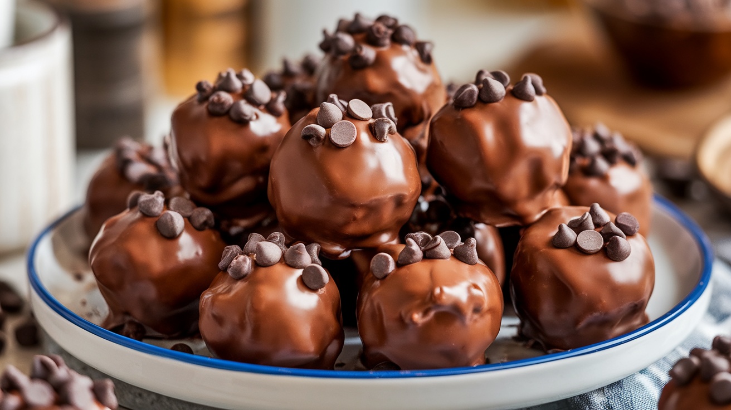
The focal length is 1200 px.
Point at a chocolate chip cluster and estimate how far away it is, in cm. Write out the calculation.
Pixel: (372, 39)
Endpoints: (323, 39), (433, 45)
Size in the image = √((433 - 323)² + (45 - 39)²) = 110 px
Real size ≈ 3.2 cm
Distance from the camera = focal length × real size / size in the image = 1200 × 3.2 / 110 = 34.9 cm
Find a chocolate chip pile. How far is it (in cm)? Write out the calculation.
Pixel: (273, 257)
Endpoints: (223, 253), (327, 272)
Size in the image = √((327 - 223)² + (272 - 253)²) = 106 px
Real size ≈ 2.7 cm
Distance from the camera = focal length × real size / size in the image = 1200 × 2.7 / 106 = 30.6 cm
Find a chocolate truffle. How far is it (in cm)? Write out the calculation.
Pixel: (229, 145)
Endpoints: (225, 219), (232, 70)
Size in the image = √((232 - 225)² + (219 - 70)²) = 149 px
Real size ≈ 4.2 cm
Distance from the camera = focal length × real size / size in the image = 1200 × 4.2 / 149 = 33.8 cm
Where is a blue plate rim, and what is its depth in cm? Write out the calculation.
Pixel: (420, 372)
Endpoints: (62, 316), (707, 286)
Size in the image = √((707 - 62)² + (316 - 286)²) = 646 px
Real size ≈ 16.7 cm
Distance from the camera = focal length × real size / size in the image = 1200 × 16.7 / 646 = 31.0 cm
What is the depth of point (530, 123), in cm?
32.5
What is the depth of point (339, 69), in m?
0.343
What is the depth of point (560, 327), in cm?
31.9
